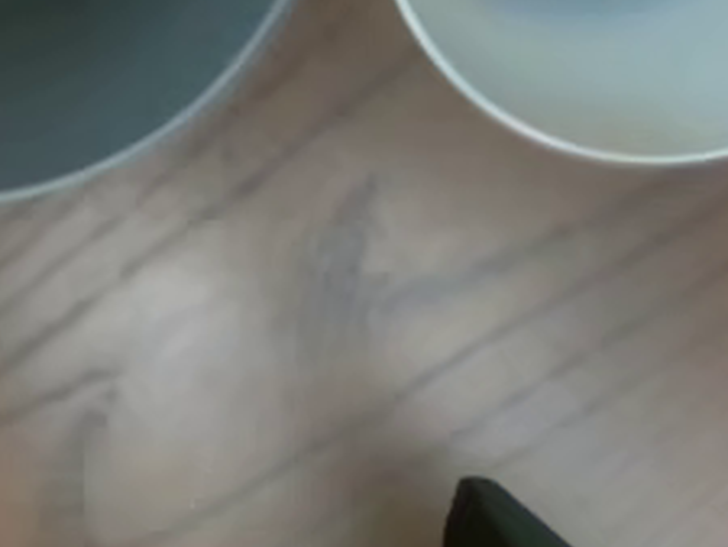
What's the distance from my viewpoint to point [373, 467]?
[1] 84 mm
[2] 271 mm
[3] 488 mm
[4] 150 mm

2

Say the depth of point [516, 160].
[1] 143 mm
[2] 238 mm

2

how far point [516, 160] from point [551, 341]
[1] 50 mm
[2] 26 mm
[3] 98 mm

1

Distance of point [664, 409] from the lens?
[1] 286 mm
[2] 560 mm

1

Is point [202, 208] or is point [257, 480] the farther one from the camera?
[1] point [257, 480]
[2] point [202, 208]

1

Between point [124, 56] and point [551, 341], how much farther out is the latter?
[1] 85 mm
[2] 185 mm

1

Straight-line distance, point [124, 56] to point [373, 467]?
[1] 90 mm
[2] 285 mm
[3] 194 mm
[4] 132 mm

4

